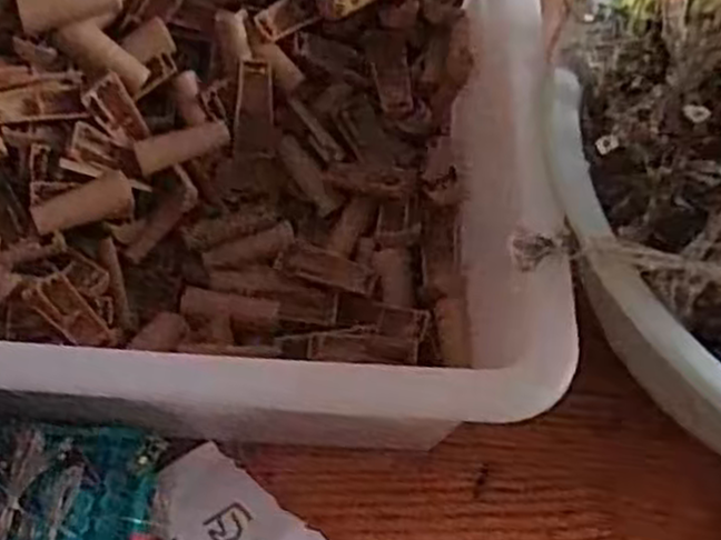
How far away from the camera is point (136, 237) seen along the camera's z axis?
1.439 ft

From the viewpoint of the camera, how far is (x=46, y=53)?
16.99 inches

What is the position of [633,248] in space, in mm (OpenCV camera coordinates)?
(100, -7, 357)

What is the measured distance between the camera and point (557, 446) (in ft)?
1.439

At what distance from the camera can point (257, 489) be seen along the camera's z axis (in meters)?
0.418

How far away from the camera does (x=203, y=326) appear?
0.418 meters

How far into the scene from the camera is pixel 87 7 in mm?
430

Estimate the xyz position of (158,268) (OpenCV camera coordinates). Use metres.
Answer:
(-0.104, -0.001, 0.443)

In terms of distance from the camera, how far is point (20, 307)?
1.303ft

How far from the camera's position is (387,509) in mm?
426

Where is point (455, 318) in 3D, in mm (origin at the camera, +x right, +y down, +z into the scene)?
(42, 23, 426)

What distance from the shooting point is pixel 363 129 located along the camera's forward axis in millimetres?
480

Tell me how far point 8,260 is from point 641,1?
322 millimetres

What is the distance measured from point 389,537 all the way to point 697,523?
0.138 meters

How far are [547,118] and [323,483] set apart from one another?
19.6 cm

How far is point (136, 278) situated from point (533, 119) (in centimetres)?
20.0

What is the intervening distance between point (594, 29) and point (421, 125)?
98 millimetres

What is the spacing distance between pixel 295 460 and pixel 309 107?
18.6 centimetres
